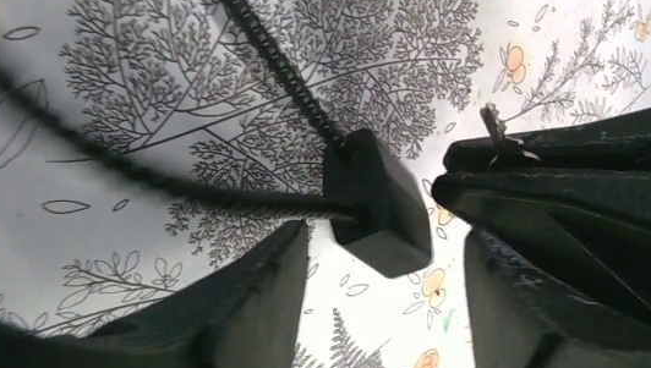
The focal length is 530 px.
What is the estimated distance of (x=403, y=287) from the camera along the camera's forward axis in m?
0.201

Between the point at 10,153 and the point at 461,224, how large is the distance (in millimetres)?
155

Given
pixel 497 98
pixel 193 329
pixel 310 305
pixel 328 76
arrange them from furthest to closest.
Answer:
pixel 497 98, pixel 310 305, pixel 328 76, pixel 193 329

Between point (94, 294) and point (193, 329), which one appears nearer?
point (193, 329)

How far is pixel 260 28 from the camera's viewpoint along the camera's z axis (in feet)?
0.436

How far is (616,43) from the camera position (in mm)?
238

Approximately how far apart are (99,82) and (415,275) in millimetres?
133

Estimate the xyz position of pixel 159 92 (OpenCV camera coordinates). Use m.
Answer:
(-0.038, -0.021, 0.126)

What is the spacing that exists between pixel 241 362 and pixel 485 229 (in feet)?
0.235

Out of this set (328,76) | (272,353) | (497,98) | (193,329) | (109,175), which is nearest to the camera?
(193,329)

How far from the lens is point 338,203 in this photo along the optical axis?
0.461 ft

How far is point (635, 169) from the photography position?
120mm

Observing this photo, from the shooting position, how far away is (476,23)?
17.8 centimetres

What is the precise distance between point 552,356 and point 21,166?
0.107 meters

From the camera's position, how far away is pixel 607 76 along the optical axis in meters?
0.243

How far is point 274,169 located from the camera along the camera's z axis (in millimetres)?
150

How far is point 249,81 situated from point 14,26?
0.050m

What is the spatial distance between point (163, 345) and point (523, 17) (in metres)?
0.179

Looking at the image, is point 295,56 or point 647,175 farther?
point 295,56

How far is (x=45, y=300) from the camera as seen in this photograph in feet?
0.417

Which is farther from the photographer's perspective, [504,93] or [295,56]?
[504,93]

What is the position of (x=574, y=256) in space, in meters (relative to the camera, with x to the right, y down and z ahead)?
(0.057, 0.017, 0.116)

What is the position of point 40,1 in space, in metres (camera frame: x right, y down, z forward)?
(-0.054, -0.035, 0.107)
